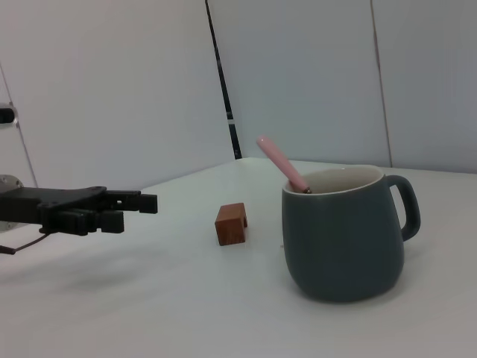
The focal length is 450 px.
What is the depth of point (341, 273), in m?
0.33
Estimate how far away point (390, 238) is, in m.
0.33
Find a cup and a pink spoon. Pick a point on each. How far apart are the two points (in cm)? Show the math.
Cup: pixel (345, 236), depth ≈ 32.4 cm
Pink spoon: pixel (291, 171), depth ≈ 36.9 cm
Offset in the image plane ≈ 5.9 cm
Depth offset = 36.9 - 32.4 = 4.5 cm
Total distance = √(offset in the image plane² + depth offset²) = √(5.9² + 4.5²) = 7.4 cm
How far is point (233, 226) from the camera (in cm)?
50.9
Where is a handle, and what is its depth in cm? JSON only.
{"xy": [410, 230], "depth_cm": 39.1}
